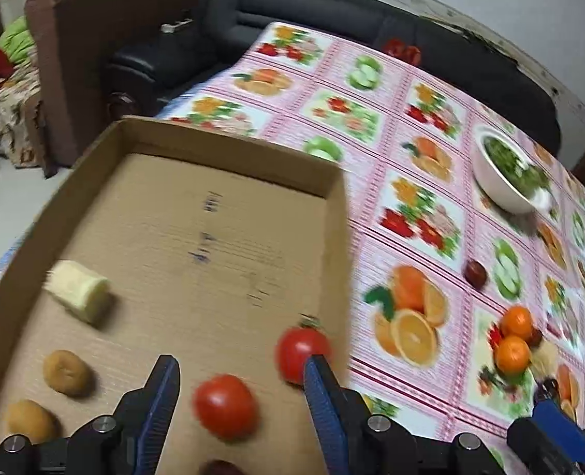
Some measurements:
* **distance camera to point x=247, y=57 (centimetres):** 44.8
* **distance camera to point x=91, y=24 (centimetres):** 84.1
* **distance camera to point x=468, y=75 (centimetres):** 117.2
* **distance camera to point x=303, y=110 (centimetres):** 38.6
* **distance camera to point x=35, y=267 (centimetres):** 16.4
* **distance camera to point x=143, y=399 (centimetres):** 7.7
